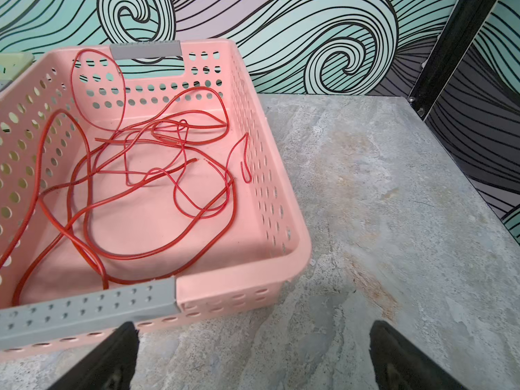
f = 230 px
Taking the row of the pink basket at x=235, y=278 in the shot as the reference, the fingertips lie below it.
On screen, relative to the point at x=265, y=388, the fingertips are higher.
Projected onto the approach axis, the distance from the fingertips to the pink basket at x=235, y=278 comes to 0.02 m.
